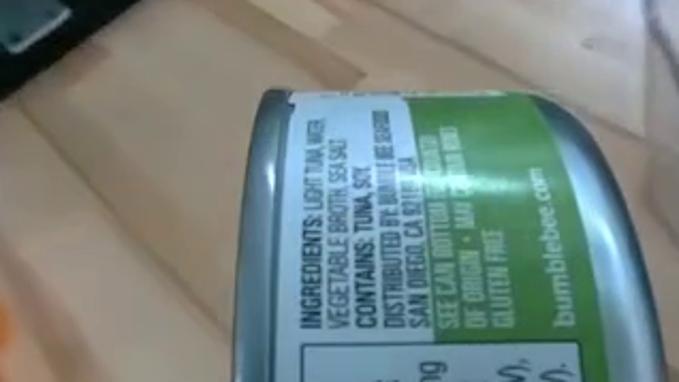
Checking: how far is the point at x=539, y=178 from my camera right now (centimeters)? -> roughly 7.7 centimeters
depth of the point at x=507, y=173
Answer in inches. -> roughly 3.0 inches
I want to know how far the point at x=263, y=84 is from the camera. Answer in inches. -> roughly 17.3 inches
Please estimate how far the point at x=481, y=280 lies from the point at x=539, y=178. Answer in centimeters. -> roughly 1.5 centimeters
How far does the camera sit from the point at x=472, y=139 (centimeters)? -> roughly 8.2 centimeters
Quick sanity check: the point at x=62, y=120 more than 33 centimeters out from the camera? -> yes
